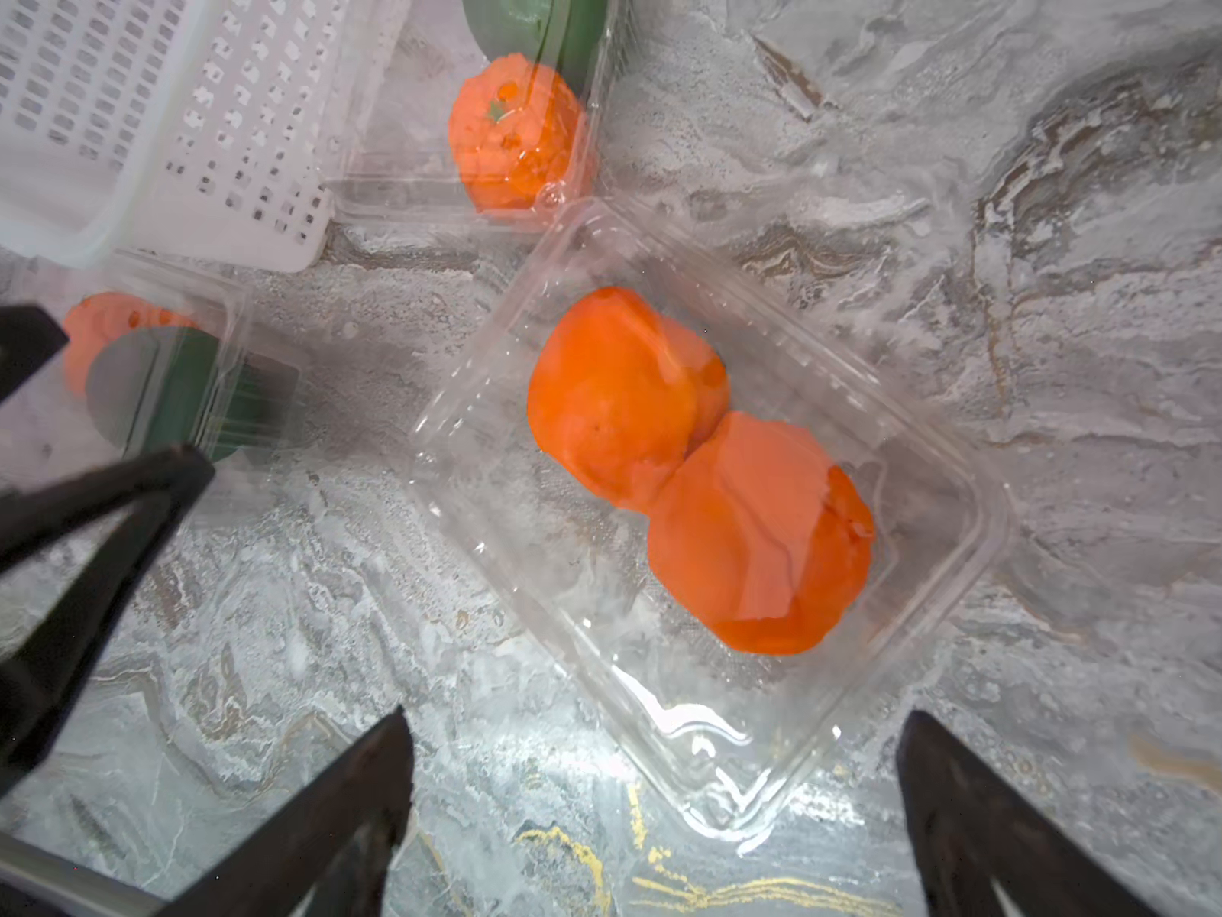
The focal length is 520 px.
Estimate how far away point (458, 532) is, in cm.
26.1
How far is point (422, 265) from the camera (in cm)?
29.0
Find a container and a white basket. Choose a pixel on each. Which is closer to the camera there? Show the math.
Container: pixel (720, 720), depth ≈ 21.0 cm
White basket: pixel (114, 122), depth ≈ 35.6 cm
Depths: 21.0 < 35.6
Closer to the camera: container
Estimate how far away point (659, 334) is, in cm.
17.2
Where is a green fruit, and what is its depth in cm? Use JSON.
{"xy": [547, 30], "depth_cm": 21.7}
